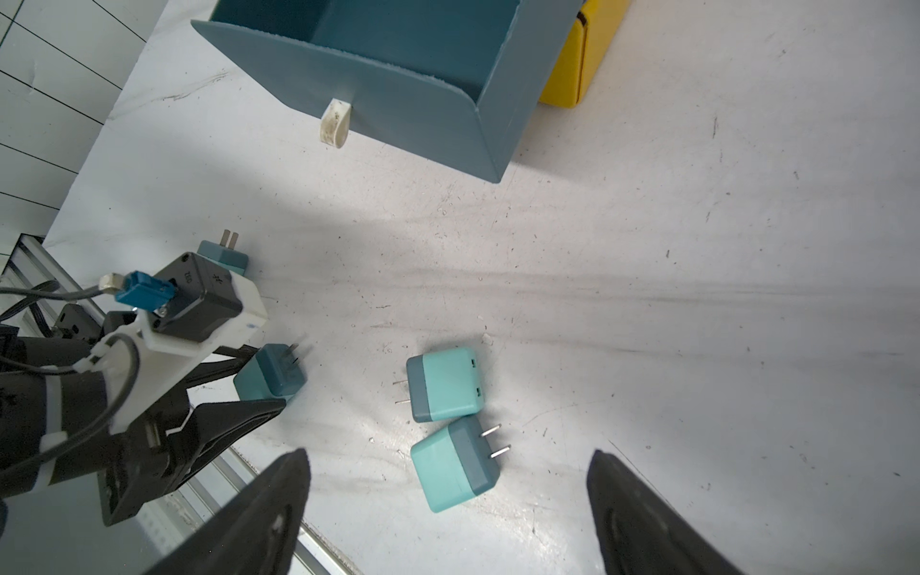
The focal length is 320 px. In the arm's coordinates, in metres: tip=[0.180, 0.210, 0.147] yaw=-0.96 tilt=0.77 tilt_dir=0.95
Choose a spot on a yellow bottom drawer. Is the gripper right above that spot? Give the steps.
Yellow bottom drawer: pixel (577, 64)
Spot straight below the gripper: (510, 418)
Offset right in the picture ≈ 0.058 m
Offset up in the picture ≈ 0.210 m
Picture right, in the arm's axes = (cos(yaw), sin(yaw)) = (cos(-0.96), sin(-0.96)) = (0.574, -0.819)
Picture up, in the arm's axes = (-sin(yaw), cos(yaw)) = (0.819, 0.574)
Move = offset right × picture right + offset up × picture up = 0.058 × (0.574, -0.819) + 0.210 × (0.819, 0.574) = (0.205, 0.073) m
Target = tip + move = (0.180, 0.210) + (0.205, 0.073) = (0.385, 0.283) m
Length of the move = √(0.205² + 0.073²) = 0.218 m
Lined up (within 0.02 m)? 0.218 ≥ 0.02, so no
